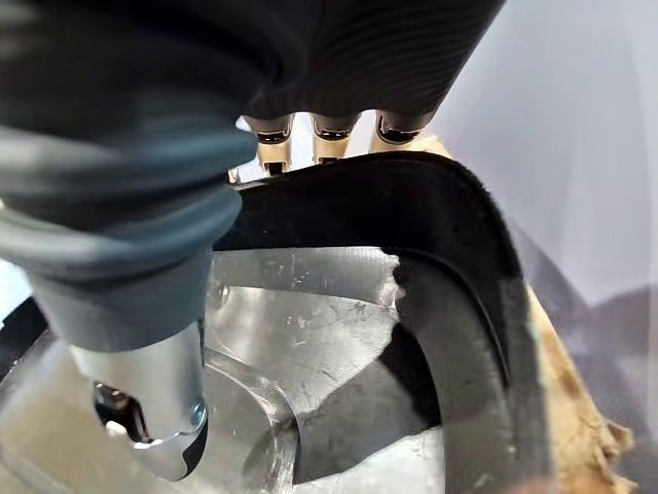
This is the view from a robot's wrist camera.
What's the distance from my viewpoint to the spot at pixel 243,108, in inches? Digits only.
2.4

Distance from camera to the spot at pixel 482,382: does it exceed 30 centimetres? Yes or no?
no

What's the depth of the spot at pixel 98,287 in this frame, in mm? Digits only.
56

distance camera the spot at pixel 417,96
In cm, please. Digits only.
8.6

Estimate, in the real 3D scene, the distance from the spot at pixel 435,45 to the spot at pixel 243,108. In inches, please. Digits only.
1.7

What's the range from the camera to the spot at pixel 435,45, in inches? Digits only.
2.7

